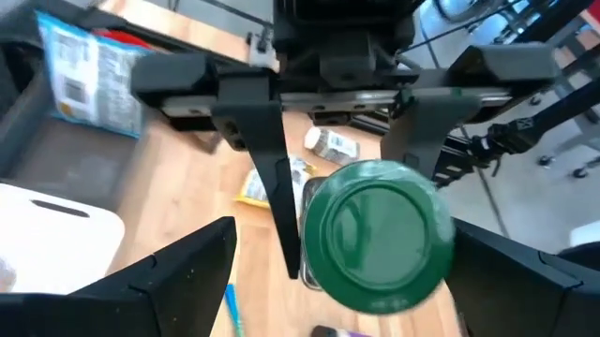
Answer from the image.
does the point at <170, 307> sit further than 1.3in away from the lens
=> yep
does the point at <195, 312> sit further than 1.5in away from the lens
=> yep
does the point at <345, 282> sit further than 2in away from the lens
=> yep
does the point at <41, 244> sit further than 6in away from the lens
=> yep
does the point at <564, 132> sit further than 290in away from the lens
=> nope
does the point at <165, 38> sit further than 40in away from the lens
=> nope
